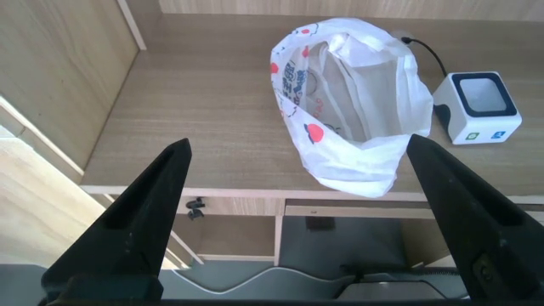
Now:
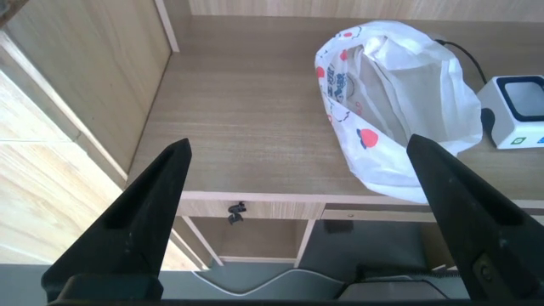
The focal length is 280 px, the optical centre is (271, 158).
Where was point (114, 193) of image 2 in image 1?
[72, 189]
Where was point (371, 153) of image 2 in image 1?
[318, 148]
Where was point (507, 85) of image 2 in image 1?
[462, 81]
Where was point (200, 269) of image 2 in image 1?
[179, 267]
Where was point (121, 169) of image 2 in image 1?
[77, 165]
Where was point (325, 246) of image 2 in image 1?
[306, 244]
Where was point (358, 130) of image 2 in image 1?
[305, 125]
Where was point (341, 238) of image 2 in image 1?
[322, 236]
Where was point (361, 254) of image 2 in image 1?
[342, 252]
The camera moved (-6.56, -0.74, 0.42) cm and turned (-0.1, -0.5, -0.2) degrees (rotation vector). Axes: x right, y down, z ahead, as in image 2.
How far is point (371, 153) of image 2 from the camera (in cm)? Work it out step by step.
In image 1: (318, 148)
Lens distortion: small
Corrected for the turn = (318, 148) rotated by (0.1, 0.5, 0.2) degrees = (321, 148)
Parallax in x = 321 - 371 = -50 px
Pixels from centre = 321 - 271 = 50 px
Depth = (focal length * move right - pixels from centre * move ahead) / parallax = (280 * (-6.56) - 50 * 0.42) / (-50) = (-1836.8 - 21) / (-50) = -1857.8 / (-50) = 37.2 cm
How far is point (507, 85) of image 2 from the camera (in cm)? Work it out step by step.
In image 1: (462, 81)
Lens distortion: small
Corrected for the turn = (462, 81) rotated by (0.1, 0.5, 0.2) degrees = (466, 81)
Parallax in x = 466 - 507 = -41 px
Pixels from centre = 466 - 271 = 195 px
Depth = (focal length * move right - pixels from centre * move ahead) / parallax = (280 * (-6.56) - 195 * 0.42) / (-41) = (-1836.8 - 81.9) / (-41) = -1918.7 / (-41) = 46.8 cm
